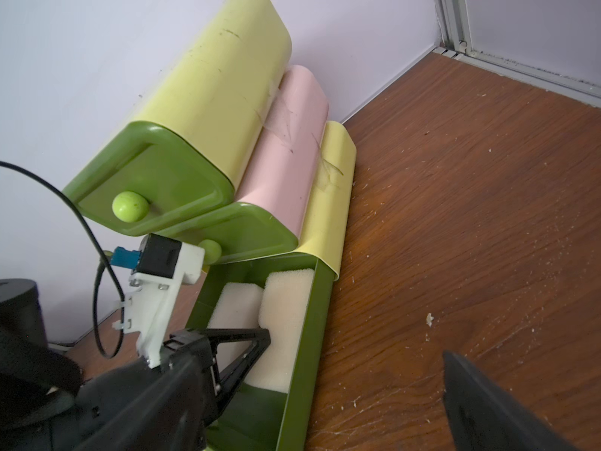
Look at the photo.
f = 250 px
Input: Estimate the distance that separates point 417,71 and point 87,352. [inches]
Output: 36.2 inches.
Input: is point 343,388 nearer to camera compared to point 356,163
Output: Yes.
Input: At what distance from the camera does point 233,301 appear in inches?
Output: 13.7 inches.
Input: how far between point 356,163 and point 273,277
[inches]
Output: 8.4 inches.
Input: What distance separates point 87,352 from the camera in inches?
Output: 24.8 inches.
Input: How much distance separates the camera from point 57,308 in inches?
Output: 24.8 inches.
